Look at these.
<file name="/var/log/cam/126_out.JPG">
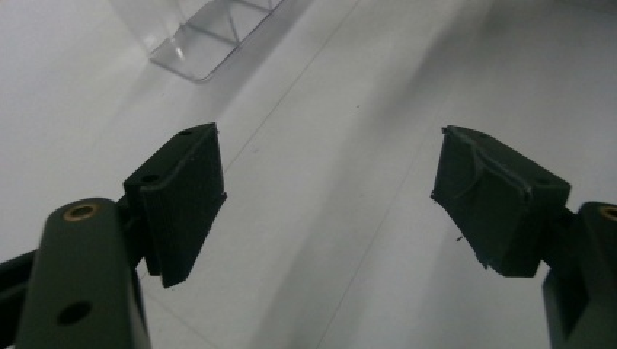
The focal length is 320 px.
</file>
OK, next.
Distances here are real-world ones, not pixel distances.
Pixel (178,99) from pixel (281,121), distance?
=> 7.6 cm
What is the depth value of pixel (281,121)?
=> 19.9 cm
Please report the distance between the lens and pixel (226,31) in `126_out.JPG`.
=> 23.7 cm
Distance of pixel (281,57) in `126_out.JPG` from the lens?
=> 22.4 cm
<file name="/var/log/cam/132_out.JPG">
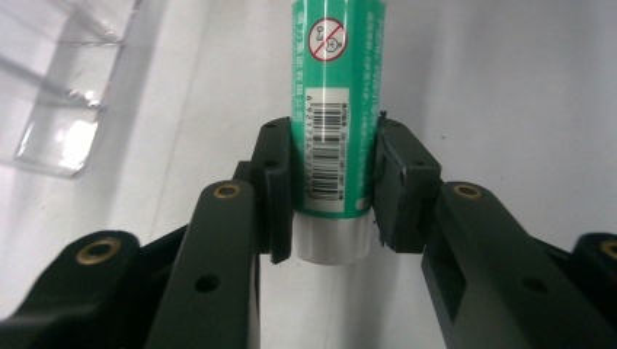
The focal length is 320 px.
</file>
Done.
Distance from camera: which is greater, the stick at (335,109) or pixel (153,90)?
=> pixel (153,90)
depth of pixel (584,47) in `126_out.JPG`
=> 20.5 cm
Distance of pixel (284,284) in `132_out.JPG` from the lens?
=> 13.0 cm
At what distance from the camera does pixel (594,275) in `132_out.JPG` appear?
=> 5.5 cm
